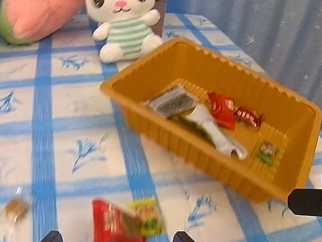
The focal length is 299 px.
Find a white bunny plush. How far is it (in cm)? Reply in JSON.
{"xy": [125, 12], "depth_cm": 46.1}
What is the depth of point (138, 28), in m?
0.48
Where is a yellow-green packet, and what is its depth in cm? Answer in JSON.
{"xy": [146, 217], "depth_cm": 30.8}
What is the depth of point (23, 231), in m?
0.30
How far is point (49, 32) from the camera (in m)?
0.56
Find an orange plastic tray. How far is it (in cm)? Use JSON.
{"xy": [300, 168], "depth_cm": 30.0}
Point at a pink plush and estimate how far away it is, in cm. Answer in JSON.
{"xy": [42, 3], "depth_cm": 49.4}
